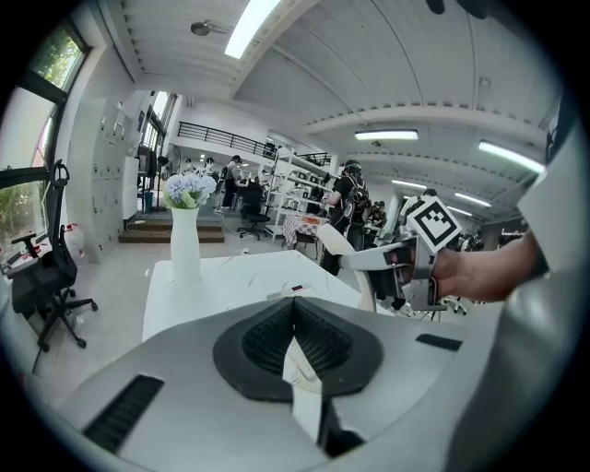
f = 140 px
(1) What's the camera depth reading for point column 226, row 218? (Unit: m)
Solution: 2.92
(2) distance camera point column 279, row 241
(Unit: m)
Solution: 3.15
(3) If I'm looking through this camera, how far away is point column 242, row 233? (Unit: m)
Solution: 2.88
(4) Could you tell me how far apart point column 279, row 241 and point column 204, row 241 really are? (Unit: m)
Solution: 1.58
